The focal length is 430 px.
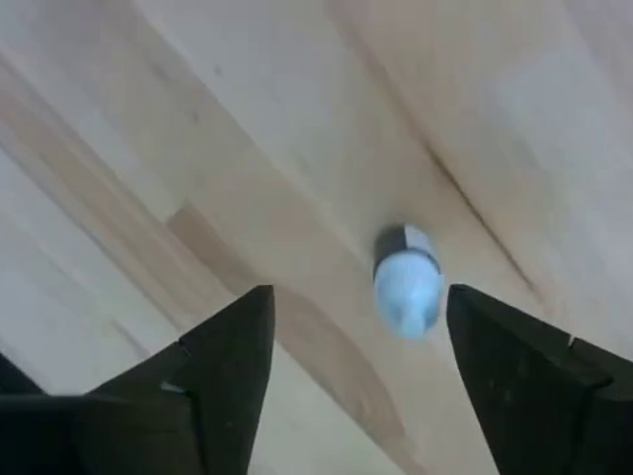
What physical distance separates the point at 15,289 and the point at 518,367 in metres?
0.175

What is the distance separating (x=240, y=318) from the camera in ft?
0.275

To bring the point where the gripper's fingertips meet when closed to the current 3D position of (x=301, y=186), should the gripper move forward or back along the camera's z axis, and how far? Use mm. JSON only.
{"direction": "forward", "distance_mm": 28}

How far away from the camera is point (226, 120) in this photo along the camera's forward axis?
133 mm

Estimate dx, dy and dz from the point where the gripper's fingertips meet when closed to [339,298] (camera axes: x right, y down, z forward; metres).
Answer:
(-0.006, 0.003, 0.039)

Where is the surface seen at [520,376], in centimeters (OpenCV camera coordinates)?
(3.8, 2.6, 7.8)

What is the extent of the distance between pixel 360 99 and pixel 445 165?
0.106 ft

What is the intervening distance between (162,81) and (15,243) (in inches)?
3.32

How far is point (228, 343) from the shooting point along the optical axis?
0.073m

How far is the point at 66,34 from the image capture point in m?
0.132

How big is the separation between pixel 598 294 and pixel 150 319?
0.155 metres

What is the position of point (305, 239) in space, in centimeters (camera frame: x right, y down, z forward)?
(-0.4, 0.1, 14.2)

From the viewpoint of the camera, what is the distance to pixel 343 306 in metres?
0.148

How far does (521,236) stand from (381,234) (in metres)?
0.044

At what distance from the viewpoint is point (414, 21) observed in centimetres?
11.7

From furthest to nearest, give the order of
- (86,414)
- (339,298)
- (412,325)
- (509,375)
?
(339,298) > (412,325) > (509,375) > (86,414)

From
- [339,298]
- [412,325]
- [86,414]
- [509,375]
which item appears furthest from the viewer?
[339,298]

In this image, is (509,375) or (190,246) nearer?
(509,375)

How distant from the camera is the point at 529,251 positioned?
5.24 inches

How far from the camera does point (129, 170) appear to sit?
143mm

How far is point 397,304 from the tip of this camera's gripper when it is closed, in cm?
1.4

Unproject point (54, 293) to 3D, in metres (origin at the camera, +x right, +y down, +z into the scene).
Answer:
(-0.098, 0.021, 0.163)

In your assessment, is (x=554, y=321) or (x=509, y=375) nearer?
(x=509, y=375)

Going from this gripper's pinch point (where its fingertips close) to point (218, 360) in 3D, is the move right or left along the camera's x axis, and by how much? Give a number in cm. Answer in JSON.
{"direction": "left", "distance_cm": 3.0}

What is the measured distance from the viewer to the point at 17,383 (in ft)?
0.591

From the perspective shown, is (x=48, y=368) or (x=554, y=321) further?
(x=48, y=368)
